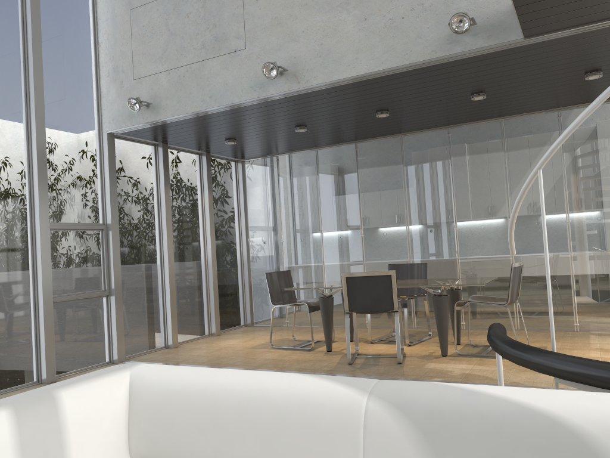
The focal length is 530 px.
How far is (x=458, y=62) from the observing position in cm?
452

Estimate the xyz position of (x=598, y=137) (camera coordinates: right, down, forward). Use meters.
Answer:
(3.47, -1.08, 6.24)

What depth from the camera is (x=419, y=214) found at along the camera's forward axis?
7260mm

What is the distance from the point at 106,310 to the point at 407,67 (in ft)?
13.9

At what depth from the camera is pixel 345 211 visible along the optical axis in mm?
7754

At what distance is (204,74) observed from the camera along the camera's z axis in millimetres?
5518

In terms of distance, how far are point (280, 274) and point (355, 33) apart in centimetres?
323

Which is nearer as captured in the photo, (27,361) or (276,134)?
(27,361)

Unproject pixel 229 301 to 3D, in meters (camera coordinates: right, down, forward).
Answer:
(-1.18, 1.13, 8.25)

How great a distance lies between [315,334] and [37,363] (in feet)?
11.4

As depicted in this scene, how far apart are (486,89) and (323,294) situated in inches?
110

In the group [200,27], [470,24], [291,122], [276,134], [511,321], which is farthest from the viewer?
[276,134]

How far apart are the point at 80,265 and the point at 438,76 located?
4257 millimetres

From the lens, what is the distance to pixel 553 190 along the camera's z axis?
6450 mm

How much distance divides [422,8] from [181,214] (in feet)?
14.2

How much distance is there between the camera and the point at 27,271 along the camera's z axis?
5.31 m

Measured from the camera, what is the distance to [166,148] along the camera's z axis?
7.06 m

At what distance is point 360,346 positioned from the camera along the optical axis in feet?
20.5

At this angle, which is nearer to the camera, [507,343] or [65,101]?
[507,343]

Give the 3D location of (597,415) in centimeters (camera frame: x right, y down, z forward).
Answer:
(79, 50, 143)

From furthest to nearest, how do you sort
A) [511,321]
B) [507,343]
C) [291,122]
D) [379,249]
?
1. [379,249]
2. [291,122]
3. [511,321]
4. [507,343]

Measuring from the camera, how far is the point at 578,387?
2.17 metres
